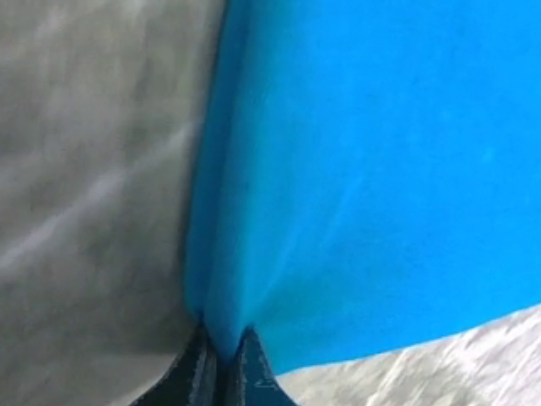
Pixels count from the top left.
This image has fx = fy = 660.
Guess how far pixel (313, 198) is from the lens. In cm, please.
13.9 centimetres.
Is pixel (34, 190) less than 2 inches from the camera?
No.
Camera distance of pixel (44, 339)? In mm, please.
121 millimetres.
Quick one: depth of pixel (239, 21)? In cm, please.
11.5 centimetres.
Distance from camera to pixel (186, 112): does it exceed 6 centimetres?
Yes.
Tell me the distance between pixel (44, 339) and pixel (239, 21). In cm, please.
6.7 centimetres.
